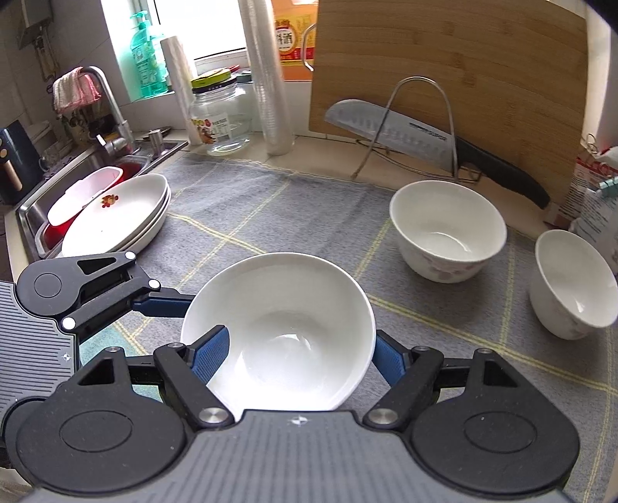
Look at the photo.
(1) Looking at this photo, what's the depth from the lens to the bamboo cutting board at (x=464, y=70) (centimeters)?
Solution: ~22.8 centimeters
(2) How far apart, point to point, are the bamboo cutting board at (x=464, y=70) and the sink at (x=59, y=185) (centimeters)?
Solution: ~117.0 centimeters
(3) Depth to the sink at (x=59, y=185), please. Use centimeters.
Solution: ~74.0 centimeters
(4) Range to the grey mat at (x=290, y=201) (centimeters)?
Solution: ~35.9 centimeters
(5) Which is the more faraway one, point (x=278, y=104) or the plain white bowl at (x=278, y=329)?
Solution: Point (x=278, y=104)
